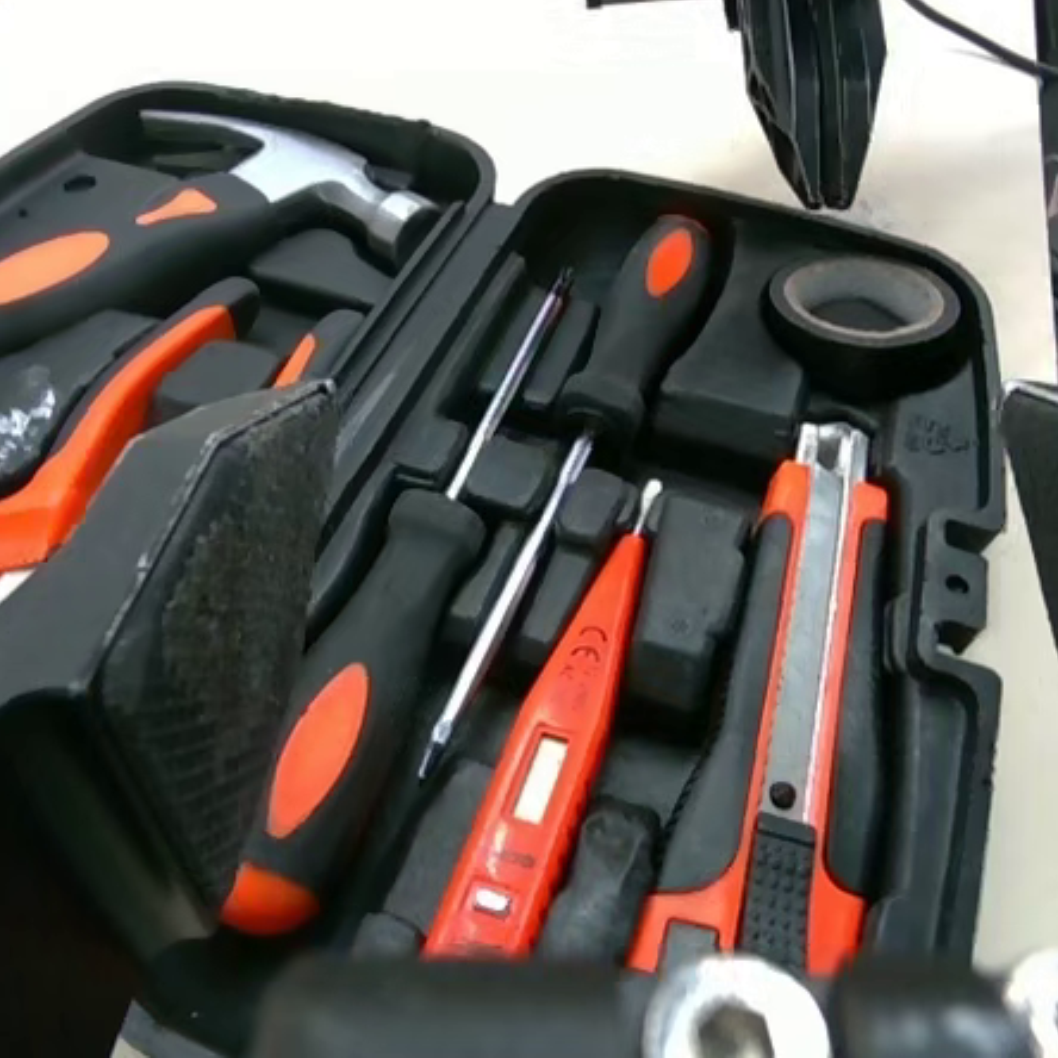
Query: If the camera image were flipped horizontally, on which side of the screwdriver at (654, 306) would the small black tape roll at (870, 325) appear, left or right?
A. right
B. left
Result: B. left
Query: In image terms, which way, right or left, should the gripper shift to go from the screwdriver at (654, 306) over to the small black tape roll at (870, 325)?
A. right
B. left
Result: A. right
